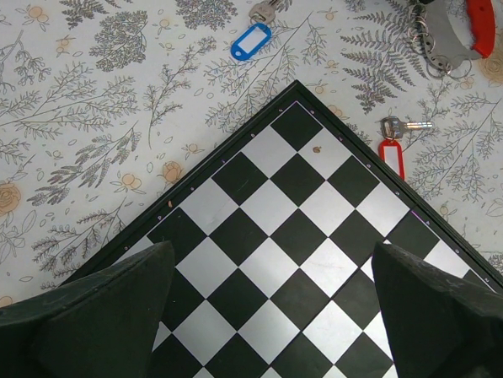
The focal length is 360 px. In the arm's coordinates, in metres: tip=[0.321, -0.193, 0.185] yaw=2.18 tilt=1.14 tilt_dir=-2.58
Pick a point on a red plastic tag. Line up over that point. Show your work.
Red plastic tag: pixel (391, 158)
Where the gripper would land: (254, 277)
Offset right in the image ≈ 0.132 m
Offset up in the image ≈ 0.115 m
Image right, in the arm's axes = (cos(yaw), sin(yaw)) = (cos(2.18), sin(2.18)) = (-0.572, 0.820)
Image up, in the arm's axes = (-sin(yaw), cos(yaw)) = (-0.820, -0.572)
Move = offset right · image right + offset up · image up = 0.132 · (-0.572, 0.820) + 0.115 · (-0.820, -0.572) = (-0.170, 0.042) m
New position = tip + move = (0.321, -0.193) + (-0.170, 0.042) = (0.151, -0.151) m
Length of the move = √((-0.170)² + 0.042²) = 0.175 m
Lined up before the move (within 0.02 m)? 0.175 ≥ 0.02, so no
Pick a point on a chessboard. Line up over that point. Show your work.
Chessboard: pixel (275, 218)
Where the gripper would land: (254, 277)
Offset right in the image ≈ 0.017 m
Offset up in the image ≈ 0.049 m
Image right, in the arm's axes = (cos(yaw), sin(yaw)) = (cos(2.18), sin(2.18)) = (-0.572, 0.820)
Image up, in the arm's axes = (-sin(yaw), cos(yaw)) = (-0.820, -0.572)
Move = offset right · image right + offset up · image up = 0.017 · (-0.572, 0.820) + 0.049 · (-0.820, -0.572) = (-0.050, -0.014) m
New position = tip + move = (0.321, -0.193) + (-0.050, -0.014) = (0.271, -0.207) m
Length of the move = √((-0.050)² + (-0.014)²) = 0.052 m
Lined up before the move (within 0.02 m)? 0.052 ≥ 0.02, so no
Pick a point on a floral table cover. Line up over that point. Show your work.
Floral table cover: pixel (83, 94)
Where the gripper would land: (254, 277)
Offset right in the image ≈ -0.160 m
Offset up in the image ≈ 0.165 m
Image right, in the arm's axes = (cos(yaw), sin(yaw)) = (cos(2.18), sin(2.18)) = (-0.572, 0.820)
Image up, in the arm's axes = (-sin(yaw), cos(yaw)) = (-0.820, -0.572)
Move = offset right · image right + offset up · image up = -0.160 · (-0.572, 0.820) + 0.165 · (-0.820, -0.572) = (-0.044, -0.226) m
New position = tip + move = (0.321, -0.193) + (-0.044, -0.226) = (0.277, -0.419) m
Length of the move = √((-0.044)² + (-0.226)²) = 0.230 m
Lined up before the move (within 0.02 m)? 0.230 ≥ 0.02, so no
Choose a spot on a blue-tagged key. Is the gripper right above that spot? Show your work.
Blue-tagged key: pixel (254, 38)
Where the gripper would land: (254, 277)
Offset right in the image ≈ -0.003 m
Offset up in the image ≈ 0.237 m
Image right, in the arm's axes = (cos(yaw), sin(yaw)) = (cos(2.18), sin(2.18)) = (-0.572, 0.820)
Image up, in the arm's axes = (-sin(yaw), cos(yaw)) = (-0.820, -0.572)
Move = offset right · image right + offset up · image up = -0.003 · (-0.572, 0.820) + 0.237 · (-0.820, -0.572) = (-0.193, -0.138) m
New position = tip + move = (0.321, -0.193) + (-0.193, -0.138) = (0.128, -0.331) m
Length of the move = √((-0.193)² + (-0.138)²) = 0.237 m
Lined up (within 0.02 m)? 0.237 ≥ 0.02, so no
